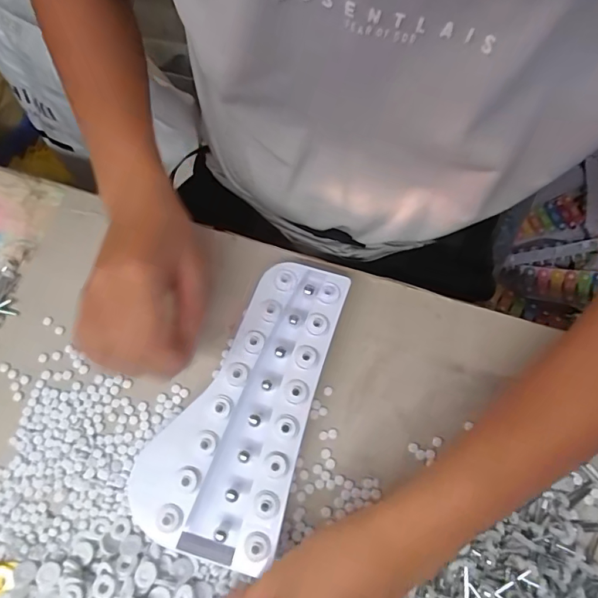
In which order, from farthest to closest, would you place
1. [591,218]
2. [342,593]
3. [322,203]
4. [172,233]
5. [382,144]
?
[591,218] > [322,203] > [382,144] > [172,233] > [342,593]

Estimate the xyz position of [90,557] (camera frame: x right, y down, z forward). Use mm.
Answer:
(-155, 192, 333)

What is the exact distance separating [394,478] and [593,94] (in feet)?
0.966

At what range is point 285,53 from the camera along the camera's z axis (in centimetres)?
29.7

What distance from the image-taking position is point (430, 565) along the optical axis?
0.885 feet

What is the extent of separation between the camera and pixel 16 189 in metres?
0.427

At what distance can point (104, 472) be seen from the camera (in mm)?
353

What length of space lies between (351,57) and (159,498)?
1.076 ft

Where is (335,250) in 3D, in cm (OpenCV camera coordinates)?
(3.8, -5.1, 47.1)

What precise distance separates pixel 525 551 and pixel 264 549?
185mm

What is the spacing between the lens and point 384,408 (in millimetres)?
366

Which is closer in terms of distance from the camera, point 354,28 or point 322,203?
point 354,28

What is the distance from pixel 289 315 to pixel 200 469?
13.4 centimetres

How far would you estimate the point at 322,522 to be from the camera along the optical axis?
0.345 metres

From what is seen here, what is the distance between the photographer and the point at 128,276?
273 millimetres

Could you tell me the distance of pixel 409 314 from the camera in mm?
383

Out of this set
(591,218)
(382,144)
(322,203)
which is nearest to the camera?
(382,144)

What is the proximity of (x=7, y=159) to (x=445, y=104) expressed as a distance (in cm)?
119.4

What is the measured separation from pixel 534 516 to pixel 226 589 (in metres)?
0.238

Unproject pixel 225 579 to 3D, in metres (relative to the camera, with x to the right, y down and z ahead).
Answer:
(-0.055, 0.208, 0.332)

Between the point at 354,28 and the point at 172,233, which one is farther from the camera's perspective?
the point at 172,233

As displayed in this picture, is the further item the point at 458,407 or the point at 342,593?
the point at 458,407

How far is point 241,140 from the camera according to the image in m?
0.391
